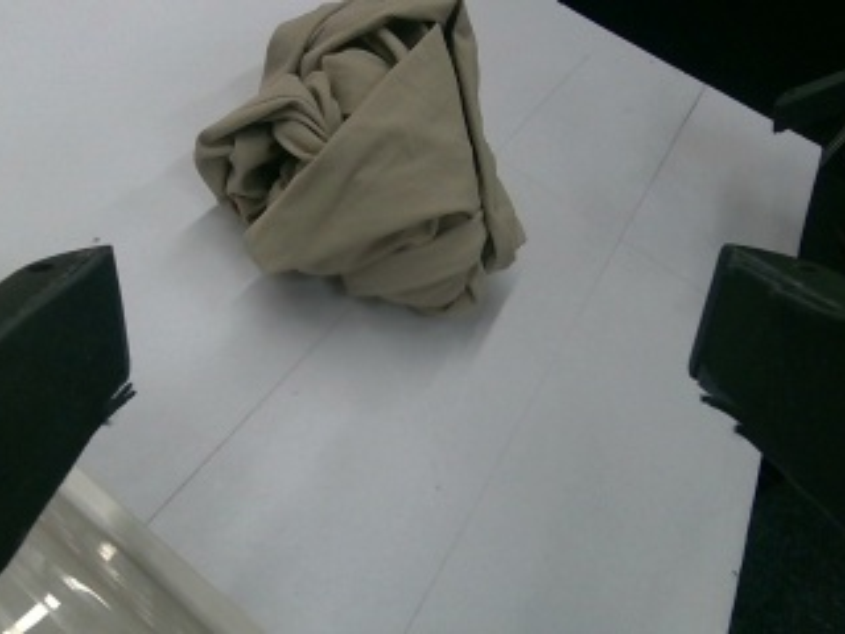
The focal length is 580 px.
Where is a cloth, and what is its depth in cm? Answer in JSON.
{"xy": [373, 159], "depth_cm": 21.4}
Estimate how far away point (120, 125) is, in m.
0.297
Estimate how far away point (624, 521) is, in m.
0.241
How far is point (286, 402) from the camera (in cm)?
23.3
